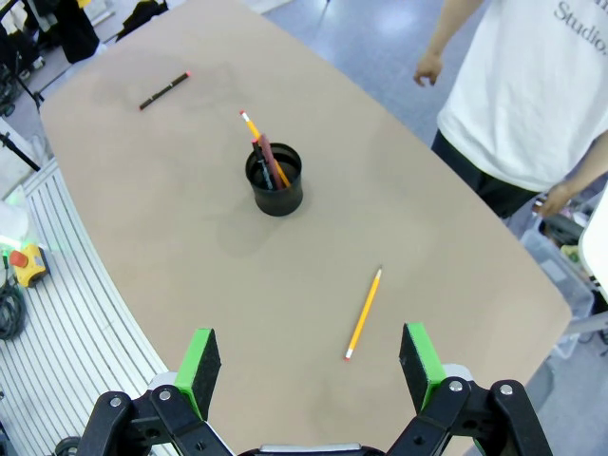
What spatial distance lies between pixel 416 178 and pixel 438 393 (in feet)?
1.79

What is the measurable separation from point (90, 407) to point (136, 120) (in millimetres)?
633

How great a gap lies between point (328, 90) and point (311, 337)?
1.543ft

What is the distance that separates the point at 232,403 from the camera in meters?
0.48

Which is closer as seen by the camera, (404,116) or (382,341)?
(382,341)

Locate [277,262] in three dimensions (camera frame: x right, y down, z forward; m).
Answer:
(-0.042, 0.041, 0.549)

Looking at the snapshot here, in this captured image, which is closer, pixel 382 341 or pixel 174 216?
pixel 382 341

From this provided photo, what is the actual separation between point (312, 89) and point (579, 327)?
97.5cm

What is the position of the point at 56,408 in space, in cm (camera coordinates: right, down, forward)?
(-57.9, 39.9, 58.5)

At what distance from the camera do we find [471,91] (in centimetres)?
64.2

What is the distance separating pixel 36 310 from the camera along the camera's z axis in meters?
0.66

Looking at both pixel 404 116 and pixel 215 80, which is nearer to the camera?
pixel 215 80

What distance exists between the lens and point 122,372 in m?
0.62

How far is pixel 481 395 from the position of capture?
8.9 cm

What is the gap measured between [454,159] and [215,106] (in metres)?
0.59

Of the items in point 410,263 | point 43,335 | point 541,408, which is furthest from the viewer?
point 541,408

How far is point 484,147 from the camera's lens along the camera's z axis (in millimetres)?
696

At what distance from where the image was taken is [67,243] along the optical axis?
0.71 metres

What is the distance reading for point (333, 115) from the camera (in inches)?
24.96

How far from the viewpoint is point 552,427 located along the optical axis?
1226mm

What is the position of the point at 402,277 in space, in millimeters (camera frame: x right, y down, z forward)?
(157, 65, 537)

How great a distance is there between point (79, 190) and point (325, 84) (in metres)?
0.55

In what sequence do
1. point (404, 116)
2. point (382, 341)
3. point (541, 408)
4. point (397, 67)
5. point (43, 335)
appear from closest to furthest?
1. point (382, 341)
2. point (43, 335)
3. point (541, 408)
4. point (404, 116)
5. point (397, 67)
